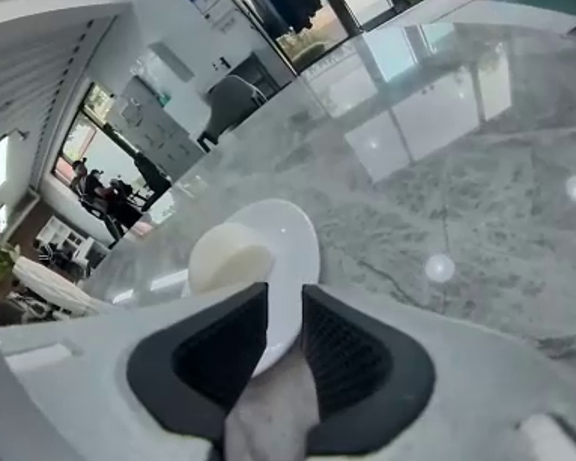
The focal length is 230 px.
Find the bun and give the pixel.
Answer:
(229, 257)

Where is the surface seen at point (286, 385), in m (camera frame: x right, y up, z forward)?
(-0.001, -0.096, 0.134)

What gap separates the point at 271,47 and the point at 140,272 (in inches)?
113.60

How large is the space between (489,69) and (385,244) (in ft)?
0.645

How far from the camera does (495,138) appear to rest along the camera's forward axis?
4.48 inches

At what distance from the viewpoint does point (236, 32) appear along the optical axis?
2014 mm

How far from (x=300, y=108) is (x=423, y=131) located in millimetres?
233

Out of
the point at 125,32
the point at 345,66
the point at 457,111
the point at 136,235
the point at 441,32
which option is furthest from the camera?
the point at 125,32

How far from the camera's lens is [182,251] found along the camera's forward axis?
31.4cm

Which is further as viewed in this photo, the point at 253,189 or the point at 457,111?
the point at 253,189

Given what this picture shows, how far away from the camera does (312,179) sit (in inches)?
8.68

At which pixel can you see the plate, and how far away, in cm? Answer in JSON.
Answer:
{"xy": [289, 235], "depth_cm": 18.5}

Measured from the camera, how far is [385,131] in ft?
0.614

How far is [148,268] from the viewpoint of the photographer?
1.208ft

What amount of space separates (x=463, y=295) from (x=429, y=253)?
0.030 m

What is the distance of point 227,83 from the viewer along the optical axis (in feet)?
4.079

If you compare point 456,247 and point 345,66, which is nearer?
point 456,247

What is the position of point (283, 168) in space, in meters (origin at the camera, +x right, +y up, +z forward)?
(-0.006, 0.073, 0.265)

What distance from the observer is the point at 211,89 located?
2415mm
